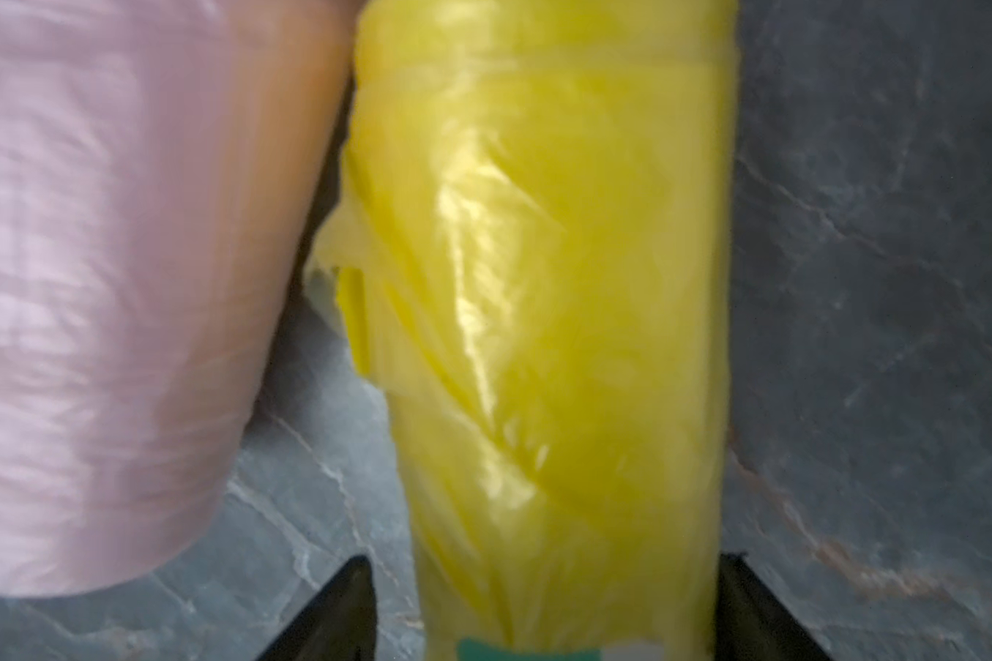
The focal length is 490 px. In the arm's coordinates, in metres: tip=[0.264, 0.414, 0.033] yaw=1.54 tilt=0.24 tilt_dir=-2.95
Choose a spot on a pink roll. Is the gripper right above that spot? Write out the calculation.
Pink roll: pixel (113, 28)
Spot straight below the gripper: (543, 522)
Gap right in the picture: about -0.047 m
Gap up in the picture: about 0.086 m
Picture right, in the arm's axes = (cos(yaw), sin(yaw)) = (cos(1.54), sin(1.54)) = (0.031, 1.000)
Picture up, in the arm's axes = (-sin(yaw), cos(yaw)) = (-1.000, 0.031)
Move = gap right * picture right + gap up * picture up = -0.047 * (0.031, 1.000) + 0.086 * (-1.000, 0.031) = (-0.087, -0.044) m
New position = tip + move = (0.264, 0.414) + (-0.087, -0.044) = (0.177, 0.370) m
Distance to move = sqrt((-0.087)^2 + (-0.044)^2) = 0.097 m
Lined up (within 0.02 m)? 0.097 >= 0.02, so no
